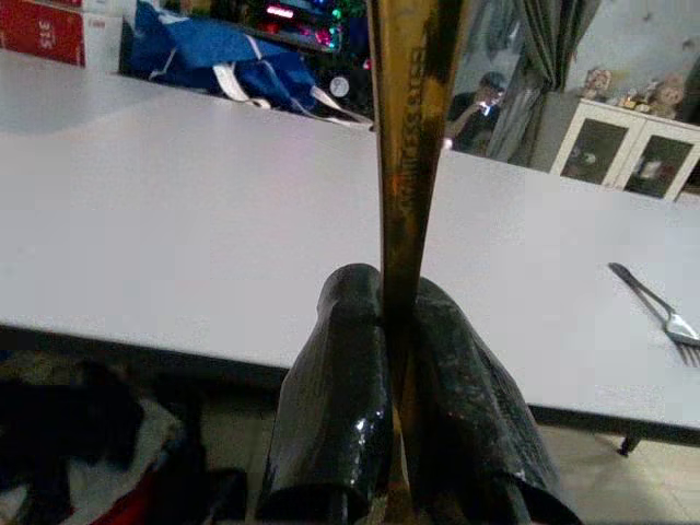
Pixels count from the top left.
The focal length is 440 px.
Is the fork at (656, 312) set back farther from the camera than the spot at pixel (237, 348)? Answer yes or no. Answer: yes
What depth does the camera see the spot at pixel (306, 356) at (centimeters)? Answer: 7.0
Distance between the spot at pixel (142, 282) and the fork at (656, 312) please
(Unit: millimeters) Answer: 427
